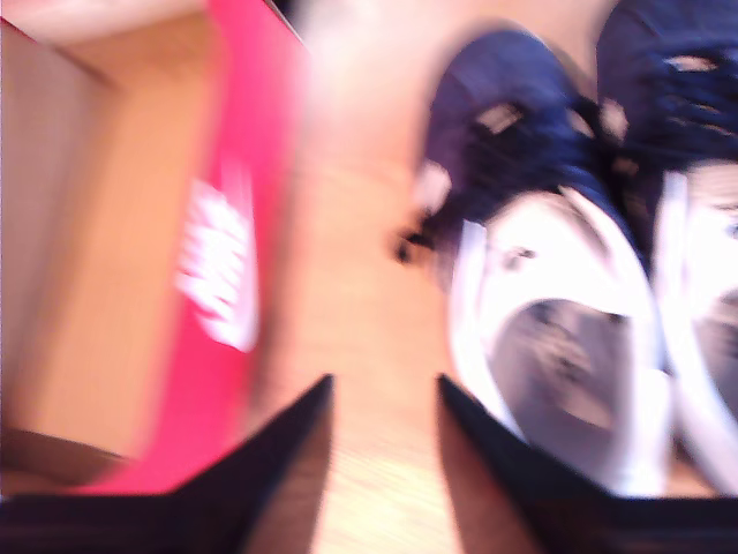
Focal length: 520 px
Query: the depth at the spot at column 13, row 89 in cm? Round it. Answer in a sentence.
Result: Its depth is about 40 centimeters.
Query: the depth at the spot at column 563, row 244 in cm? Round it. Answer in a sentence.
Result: Its depth is about 22 centimeters.
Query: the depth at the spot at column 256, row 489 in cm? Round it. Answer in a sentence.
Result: Its depth is about 8 centimeters.
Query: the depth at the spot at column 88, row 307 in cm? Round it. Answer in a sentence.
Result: Its depth is about 41 centimeters.
